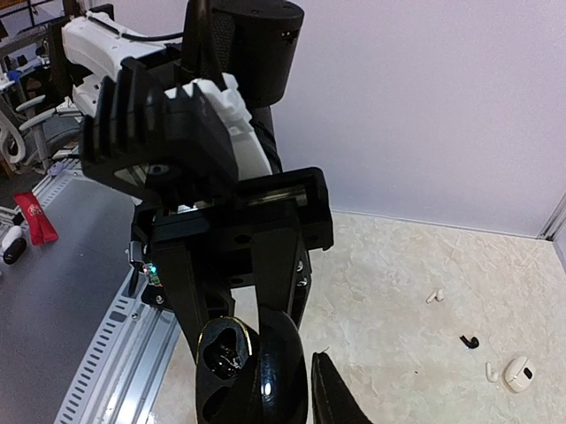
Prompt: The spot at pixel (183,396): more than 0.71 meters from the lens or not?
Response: No

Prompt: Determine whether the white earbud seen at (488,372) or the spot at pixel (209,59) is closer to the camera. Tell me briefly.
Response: Pretty sure it's the spot at pixel (209,59).

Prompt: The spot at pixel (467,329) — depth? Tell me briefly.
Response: The depth is 0.372 meters.

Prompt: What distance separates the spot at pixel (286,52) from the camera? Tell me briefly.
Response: 0.151 meters.

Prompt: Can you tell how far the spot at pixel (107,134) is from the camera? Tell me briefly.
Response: Its depth is about 0.062 meters.

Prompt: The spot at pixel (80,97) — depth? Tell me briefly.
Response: I'd say 0.316 meters.

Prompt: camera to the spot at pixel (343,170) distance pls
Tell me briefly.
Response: 0.555 meters from the camera.

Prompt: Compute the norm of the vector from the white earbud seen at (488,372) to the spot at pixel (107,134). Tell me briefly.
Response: About 0.481 meters apart.

